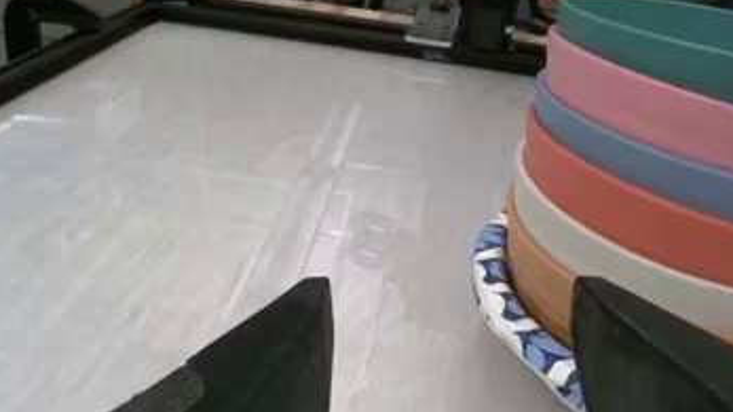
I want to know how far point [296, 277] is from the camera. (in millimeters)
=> 377
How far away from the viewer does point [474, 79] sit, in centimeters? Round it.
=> 70
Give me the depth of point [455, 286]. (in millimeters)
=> 384
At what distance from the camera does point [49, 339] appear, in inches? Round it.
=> 13
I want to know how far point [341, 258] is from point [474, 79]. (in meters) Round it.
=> 0.37
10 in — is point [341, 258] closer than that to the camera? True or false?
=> False
